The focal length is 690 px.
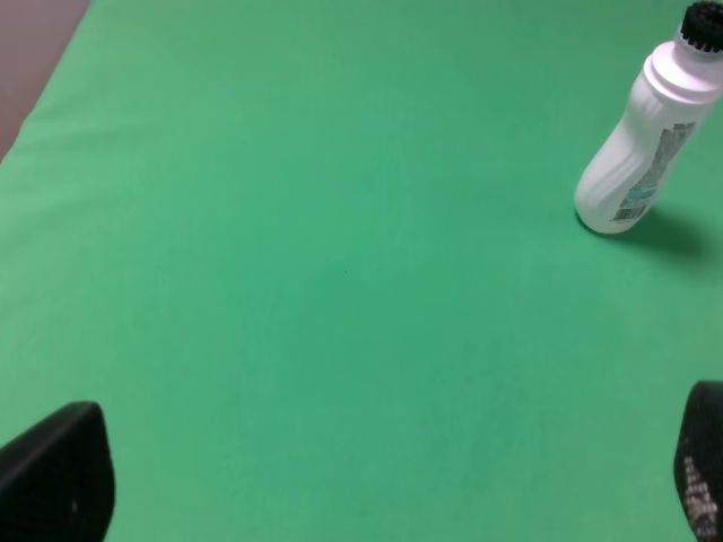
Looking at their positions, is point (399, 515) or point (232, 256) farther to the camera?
point (232, 256)

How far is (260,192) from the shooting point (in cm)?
43.2

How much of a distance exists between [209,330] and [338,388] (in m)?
0.08

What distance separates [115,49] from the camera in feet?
1.61

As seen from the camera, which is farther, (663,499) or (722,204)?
(722,204)

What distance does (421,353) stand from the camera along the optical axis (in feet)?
1.24

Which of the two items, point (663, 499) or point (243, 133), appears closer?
point (663, 499)

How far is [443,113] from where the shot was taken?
0.48 metres

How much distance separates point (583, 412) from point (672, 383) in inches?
2.17

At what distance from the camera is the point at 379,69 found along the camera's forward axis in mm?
496

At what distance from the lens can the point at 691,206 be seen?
17.50 inches

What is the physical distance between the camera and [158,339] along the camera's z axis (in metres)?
0.38

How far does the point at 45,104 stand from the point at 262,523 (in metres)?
0.31

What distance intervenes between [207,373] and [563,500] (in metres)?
0.19

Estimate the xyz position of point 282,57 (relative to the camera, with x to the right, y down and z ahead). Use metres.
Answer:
(-0.056, -0.151, 0.497)

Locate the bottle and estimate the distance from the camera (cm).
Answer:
[645, 141], 36.7 cm

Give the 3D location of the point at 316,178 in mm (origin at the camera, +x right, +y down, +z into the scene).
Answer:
(-28, -56, 440)

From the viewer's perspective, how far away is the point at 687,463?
110 millimetres
